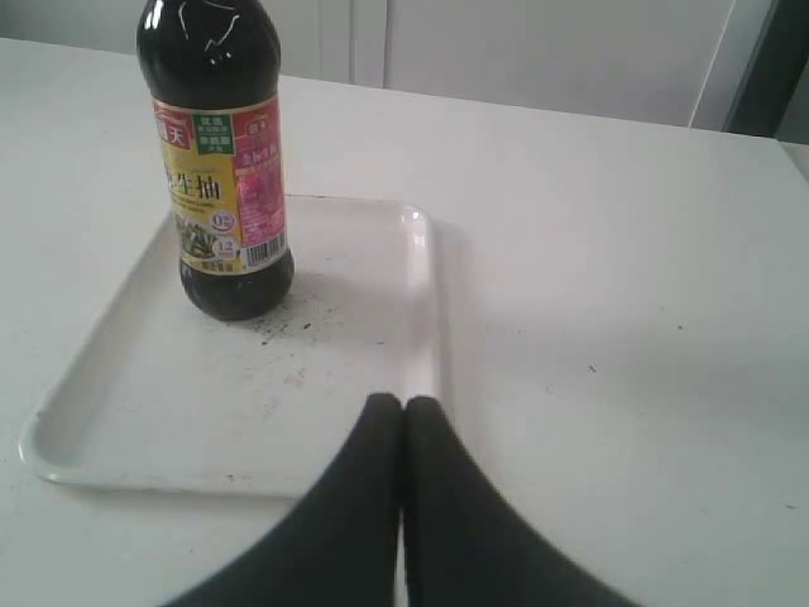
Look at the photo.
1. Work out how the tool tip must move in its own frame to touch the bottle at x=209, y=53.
The arm brings its fingertips to the bottle by translating the gripper 85 millimetres left, 67 millimetres up and 203 millimetres forward.
